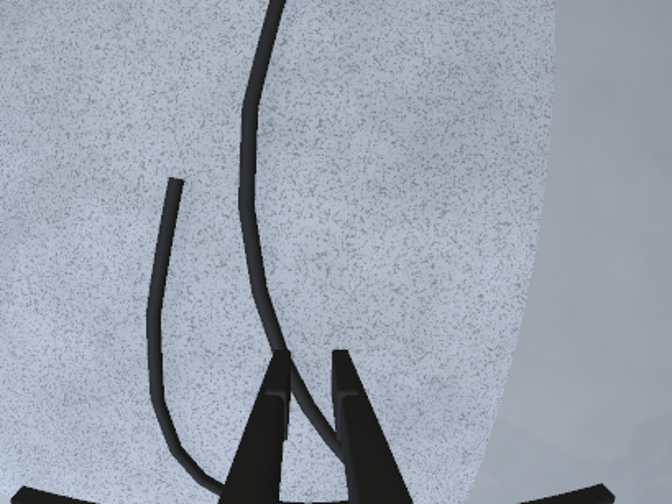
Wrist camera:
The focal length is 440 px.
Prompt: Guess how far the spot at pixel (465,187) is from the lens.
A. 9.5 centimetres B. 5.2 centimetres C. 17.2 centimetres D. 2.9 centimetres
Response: C. 17.2 centimetres

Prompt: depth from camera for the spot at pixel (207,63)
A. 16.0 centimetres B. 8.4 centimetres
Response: A. 16.0 centimetres

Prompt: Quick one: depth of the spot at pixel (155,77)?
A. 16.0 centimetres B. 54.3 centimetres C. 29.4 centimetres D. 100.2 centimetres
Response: A. 16.0 centimetres

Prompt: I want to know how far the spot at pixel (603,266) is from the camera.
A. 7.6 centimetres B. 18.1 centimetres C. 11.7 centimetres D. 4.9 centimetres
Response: B. 18.1 centimetres

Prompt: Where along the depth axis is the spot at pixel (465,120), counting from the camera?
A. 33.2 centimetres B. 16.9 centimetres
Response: B. 16.9 centimetres

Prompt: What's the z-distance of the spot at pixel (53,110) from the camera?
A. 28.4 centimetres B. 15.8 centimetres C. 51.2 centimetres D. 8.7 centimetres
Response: B. 15.8 centimetres

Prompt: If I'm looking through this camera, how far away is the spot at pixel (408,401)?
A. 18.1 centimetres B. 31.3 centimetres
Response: A. 18.1 centimetres

